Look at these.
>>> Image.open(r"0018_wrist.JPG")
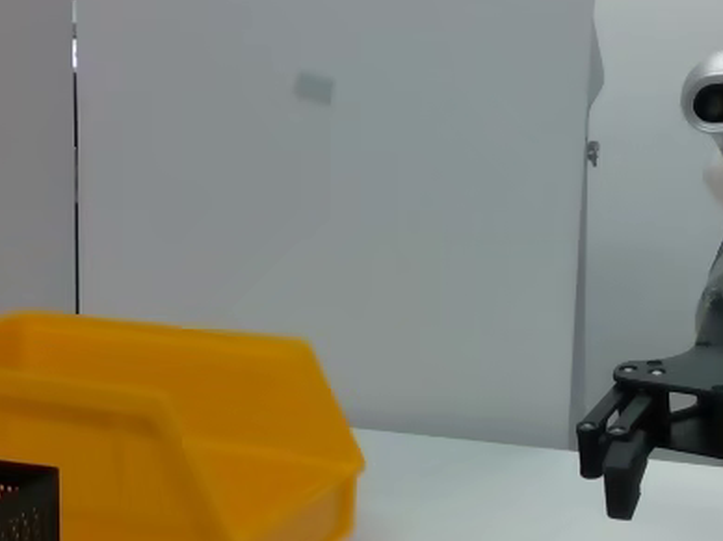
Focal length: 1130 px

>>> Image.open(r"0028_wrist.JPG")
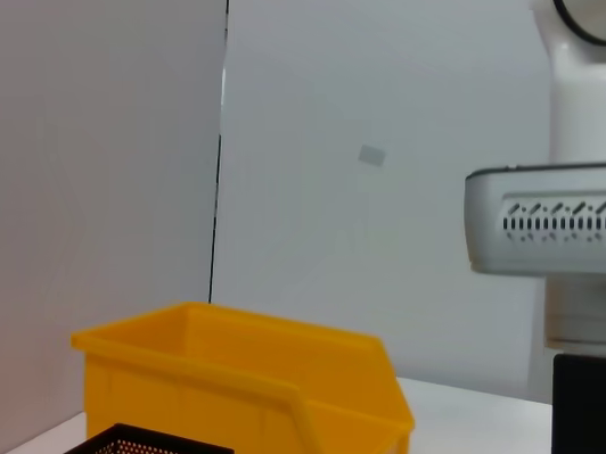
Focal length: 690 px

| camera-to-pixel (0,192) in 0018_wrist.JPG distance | 0.809 m |
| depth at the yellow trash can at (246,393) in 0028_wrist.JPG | 0.441 m |
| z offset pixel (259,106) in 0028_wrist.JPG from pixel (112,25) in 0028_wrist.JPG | 0.213 m |
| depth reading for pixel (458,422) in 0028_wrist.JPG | 0.705 m |
